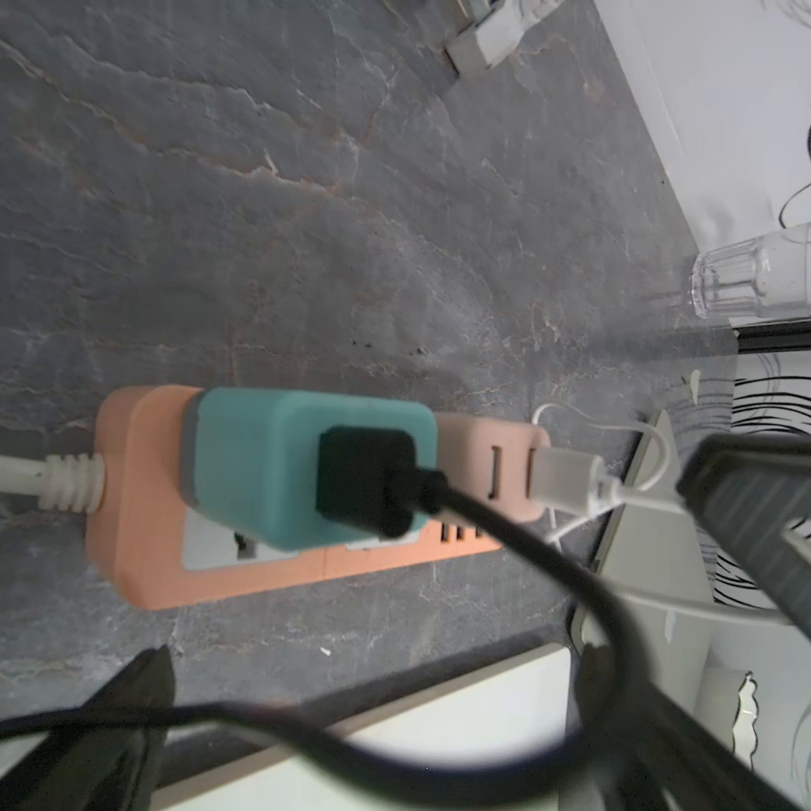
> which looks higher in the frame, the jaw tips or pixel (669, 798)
the jaw tips
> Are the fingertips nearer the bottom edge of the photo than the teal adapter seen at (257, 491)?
yes
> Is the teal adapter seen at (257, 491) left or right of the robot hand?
left
